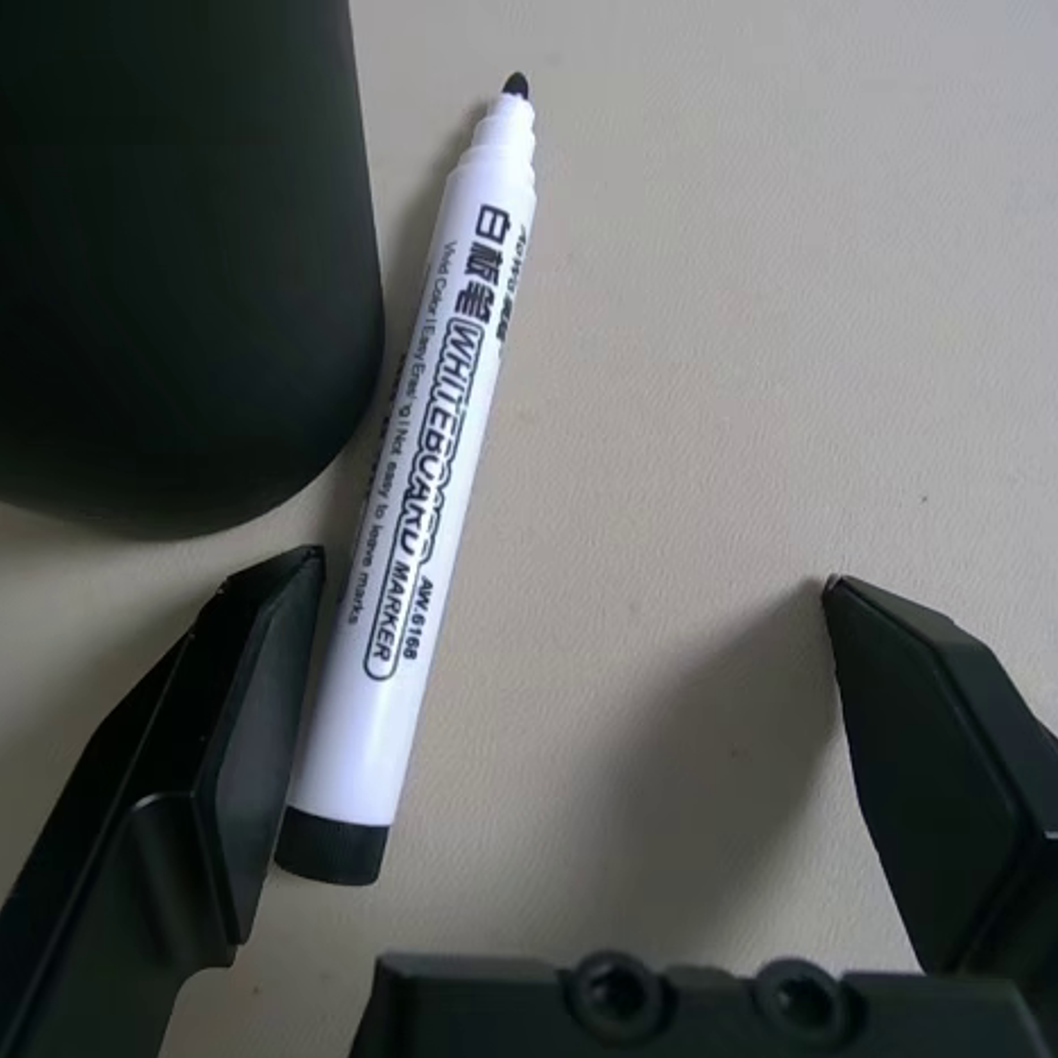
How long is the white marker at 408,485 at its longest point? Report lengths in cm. Approx. 12.5 cm.
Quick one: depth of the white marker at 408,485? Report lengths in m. Approx. 0.127 m.
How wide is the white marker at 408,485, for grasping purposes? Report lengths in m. Approx. 0.014 m.
